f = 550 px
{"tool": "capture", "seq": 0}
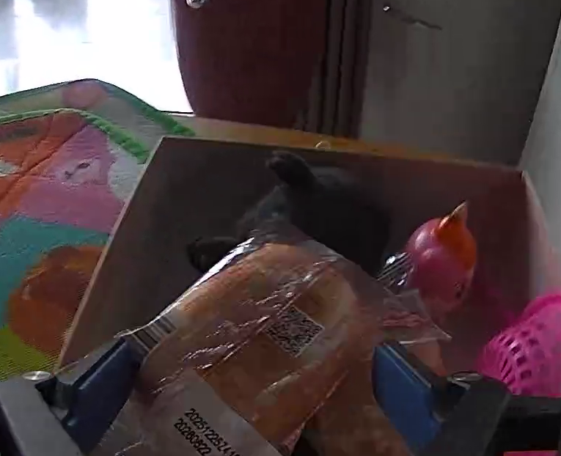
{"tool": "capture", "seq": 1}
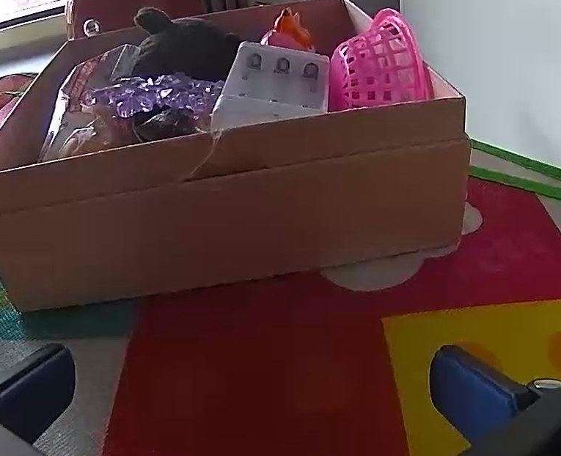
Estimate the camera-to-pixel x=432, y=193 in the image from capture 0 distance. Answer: The depth is 0.273 meters.
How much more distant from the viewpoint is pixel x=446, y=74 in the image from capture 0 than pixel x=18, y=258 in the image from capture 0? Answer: 0.540 meters farther.
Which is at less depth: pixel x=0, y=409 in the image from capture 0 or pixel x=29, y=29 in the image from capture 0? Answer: Pretty sure it's pixel x=0, y=409 in the image from capture 0.
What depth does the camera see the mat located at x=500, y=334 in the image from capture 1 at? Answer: Looks like 0.192 meters.
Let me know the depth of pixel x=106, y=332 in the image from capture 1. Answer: Its depth is about 0.212 meters.
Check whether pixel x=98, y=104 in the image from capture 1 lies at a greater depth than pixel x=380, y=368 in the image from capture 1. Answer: Yes
